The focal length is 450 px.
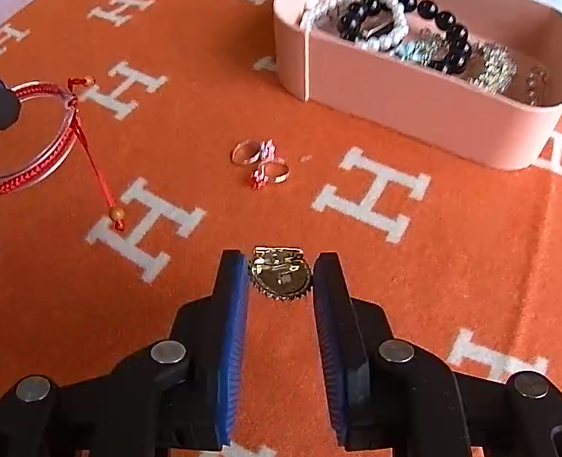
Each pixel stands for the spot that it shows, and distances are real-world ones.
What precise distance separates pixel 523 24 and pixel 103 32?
0.317 m

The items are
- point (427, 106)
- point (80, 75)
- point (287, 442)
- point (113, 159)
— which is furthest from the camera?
point (80, 75)

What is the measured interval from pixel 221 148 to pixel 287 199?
0.048 metres

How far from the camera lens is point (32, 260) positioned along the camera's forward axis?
0.654 feet

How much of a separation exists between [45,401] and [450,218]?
7.38 inches

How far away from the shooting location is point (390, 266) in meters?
0.192

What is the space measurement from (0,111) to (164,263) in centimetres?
10.2

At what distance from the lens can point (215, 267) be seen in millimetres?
196

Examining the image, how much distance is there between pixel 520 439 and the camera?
0.059 m

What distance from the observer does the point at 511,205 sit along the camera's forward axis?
0.206 metres

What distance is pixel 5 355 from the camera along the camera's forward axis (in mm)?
173

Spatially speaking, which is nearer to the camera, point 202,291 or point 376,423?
point 376,423

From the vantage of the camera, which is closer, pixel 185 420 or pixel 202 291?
pixel 185 420

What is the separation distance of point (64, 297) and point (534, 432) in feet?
0.629

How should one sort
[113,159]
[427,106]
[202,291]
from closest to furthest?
[202,291] < [427,106] < [113,159]

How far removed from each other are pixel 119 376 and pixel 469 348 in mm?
146

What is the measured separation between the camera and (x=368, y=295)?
0.610 ft

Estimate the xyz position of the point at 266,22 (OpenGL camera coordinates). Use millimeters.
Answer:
(-10, 148, -297)

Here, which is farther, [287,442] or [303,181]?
[303,181]

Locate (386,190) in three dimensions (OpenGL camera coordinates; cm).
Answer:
(5.2, 1.8, -21.4)

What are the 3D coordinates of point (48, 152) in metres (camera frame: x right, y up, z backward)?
(-0.093, 0.028, -0.159)

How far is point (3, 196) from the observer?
0.726 ft

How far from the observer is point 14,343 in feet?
0.578
